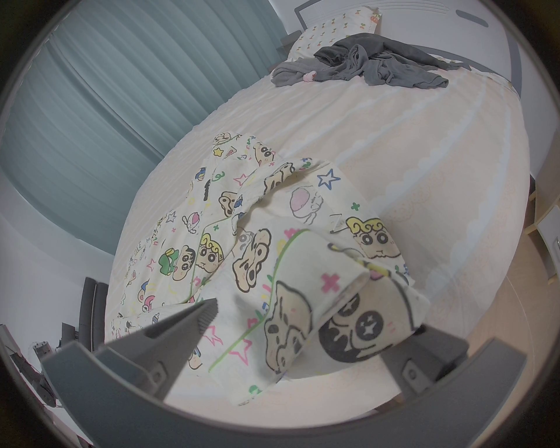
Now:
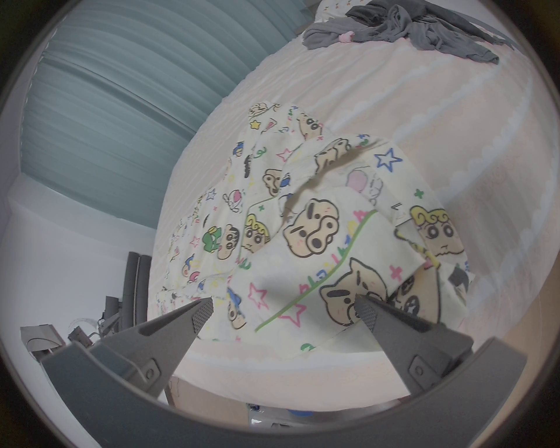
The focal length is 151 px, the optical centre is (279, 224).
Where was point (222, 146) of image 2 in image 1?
[186, 171]
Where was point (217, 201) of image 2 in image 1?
[176, 223]
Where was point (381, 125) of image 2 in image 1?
[325, 151]
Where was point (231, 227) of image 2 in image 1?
[187, 248]
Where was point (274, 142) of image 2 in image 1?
[233, 167]
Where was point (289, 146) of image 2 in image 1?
[246, 172]
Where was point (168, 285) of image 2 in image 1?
[123, 311]
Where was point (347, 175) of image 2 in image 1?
[292, 193]
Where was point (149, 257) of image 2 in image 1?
[105, 285]
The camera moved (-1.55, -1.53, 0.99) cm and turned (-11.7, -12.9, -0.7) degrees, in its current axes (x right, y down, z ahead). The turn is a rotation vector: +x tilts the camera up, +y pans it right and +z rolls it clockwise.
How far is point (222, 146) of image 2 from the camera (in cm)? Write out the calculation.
In image 1: (186, 171)
Lens distortion: too large to triangulate
Depth by eye ≈ 41.5 cm
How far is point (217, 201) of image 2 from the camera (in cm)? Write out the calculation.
In image 1: (176, 223)
Lens distortion: too large to triangulate
Depth by eye ≈ 28.7 cm
